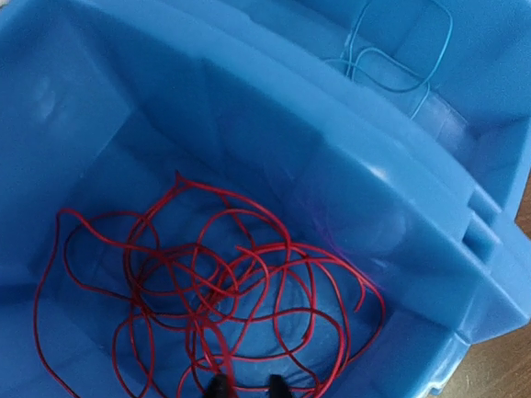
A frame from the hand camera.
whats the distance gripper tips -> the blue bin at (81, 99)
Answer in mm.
152 millimetres

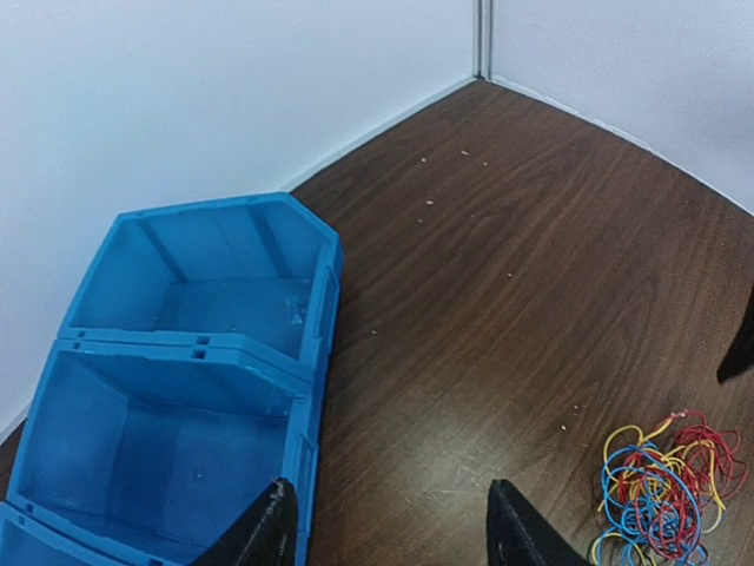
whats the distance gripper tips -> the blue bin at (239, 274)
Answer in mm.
367 millimetres

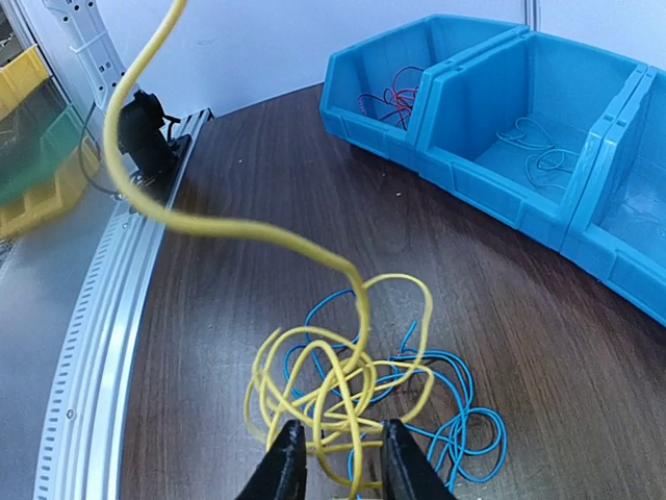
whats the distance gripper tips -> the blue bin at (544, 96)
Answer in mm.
445 millimetres

